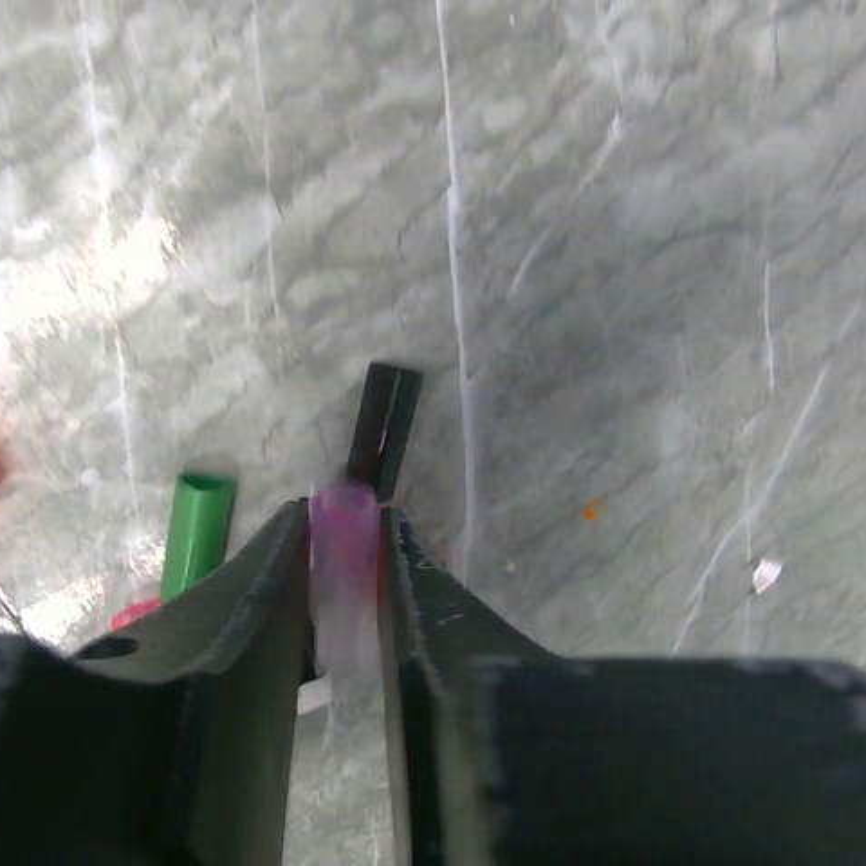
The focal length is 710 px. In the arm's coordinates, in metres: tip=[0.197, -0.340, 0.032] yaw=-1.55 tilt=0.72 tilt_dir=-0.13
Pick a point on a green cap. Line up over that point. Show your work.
Green cap: at (202, 497)
Where the gripper would land: (346, 521)
Gap right in the picture ≈ -0.031 m
Gap up in the picture ≈ 0.004 m
Picture right, in the arm's axes = (cos(yaw), sin(yaw)) = (cos(-1.55), sin(-1.55)) = (0.021, -1.000)
Picture up, in the arm's axes = (-sin(yaw), cos(yaw)) = (1.000, 0.021)
Move = gap right * picture right + gap up * picture up = -0.031 * (0.021, -1.000) + 0.004 * (1.000, 0.021) = (0.003, 0.031) m
New position = tip + move = (0.197, -0.340) + (0.003, 0.031) = (0.200, -0.309) m
Length of the move = sqrt(0.003^2 + 0.031^2) = 0.031 m
Lined up before the move (within 0.02 m)? 0.031 >= 0.02, so no
